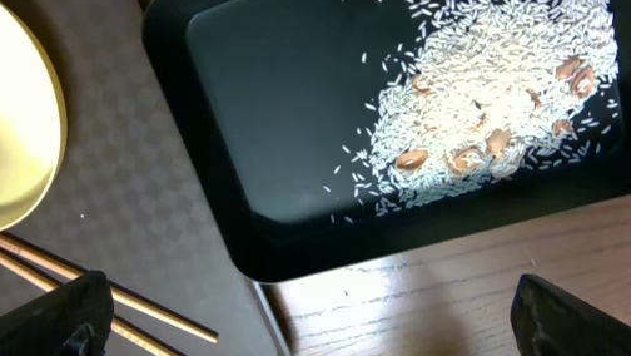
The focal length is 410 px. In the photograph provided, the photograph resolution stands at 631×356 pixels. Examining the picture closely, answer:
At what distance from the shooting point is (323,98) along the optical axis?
26.4 cm

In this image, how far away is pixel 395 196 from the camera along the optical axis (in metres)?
0.28

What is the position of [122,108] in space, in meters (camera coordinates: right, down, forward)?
(-0.134, -0.048, 0.276)

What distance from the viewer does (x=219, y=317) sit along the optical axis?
32.0 cm

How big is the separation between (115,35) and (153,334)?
0.757ft

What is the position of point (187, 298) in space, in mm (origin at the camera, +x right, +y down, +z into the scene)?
(-100, 94, 317)

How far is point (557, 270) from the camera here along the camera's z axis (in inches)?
11.51

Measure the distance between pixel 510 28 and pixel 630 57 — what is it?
7.1 cm

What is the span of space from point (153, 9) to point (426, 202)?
20.8cm

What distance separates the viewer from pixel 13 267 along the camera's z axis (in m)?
0.32

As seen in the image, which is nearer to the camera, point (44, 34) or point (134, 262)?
point (44, 34)

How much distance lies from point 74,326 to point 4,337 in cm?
1.8

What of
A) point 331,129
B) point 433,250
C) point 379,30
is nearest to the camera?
point 379,30

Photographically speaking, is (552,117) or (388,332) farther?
(388,332)

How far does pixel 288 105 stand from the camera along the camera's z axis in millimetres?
267

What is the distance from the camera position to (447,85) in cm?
25.5

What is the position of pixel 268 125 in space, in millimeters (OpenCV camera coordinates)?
(-32, -35, 272)

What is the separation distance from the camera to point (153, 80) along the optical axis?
0.881ft

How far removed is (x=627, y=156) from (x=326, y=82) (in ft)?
0.64

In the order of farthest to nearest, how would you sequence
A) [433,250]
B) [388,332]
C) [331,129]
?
[388,332] → [433,250] → [331,129]

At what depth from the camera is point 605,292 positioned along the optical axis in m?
0.29

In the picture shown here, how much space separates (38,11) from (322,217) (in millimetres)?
237
